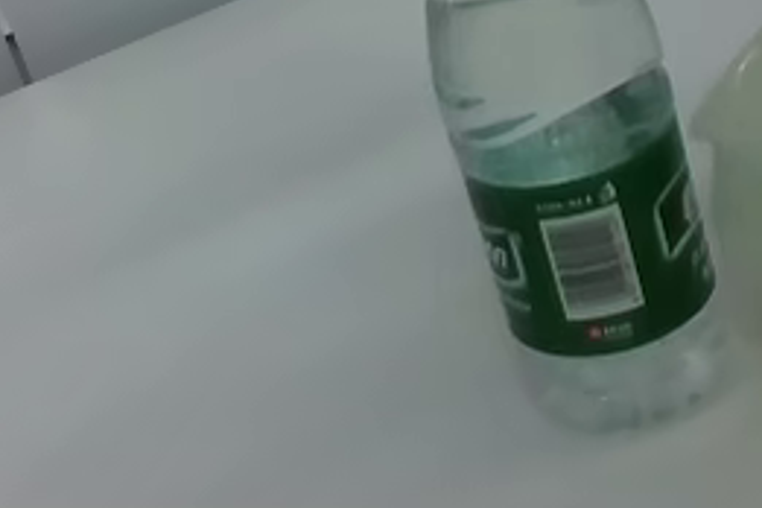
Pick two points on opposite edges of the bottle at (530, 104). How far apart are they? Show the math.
Actual span ≈ 5.9 cm
Endpoints: (445, 127), (665, 68)
Span in the image = √((665 − 445)² + (127 − 68)²) = 228 px
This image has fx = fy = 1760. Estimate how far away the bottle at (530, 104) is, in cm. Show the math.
Distance from the camera = focal length × actual span ÷ span in the image = 1760 × 5.9 ÷ 228 = 45.5 cm
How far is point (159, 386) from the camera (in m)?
0.576
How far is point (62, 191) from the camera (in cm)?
73.8
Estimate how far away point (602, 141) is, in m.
0.443
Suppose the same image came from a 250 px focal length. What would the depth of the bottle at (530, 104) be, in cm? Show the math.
Distance from the camera = focal length × actual span ÷ span in the image = 250 × 5.9 ÷ 228 = 6.5 cm
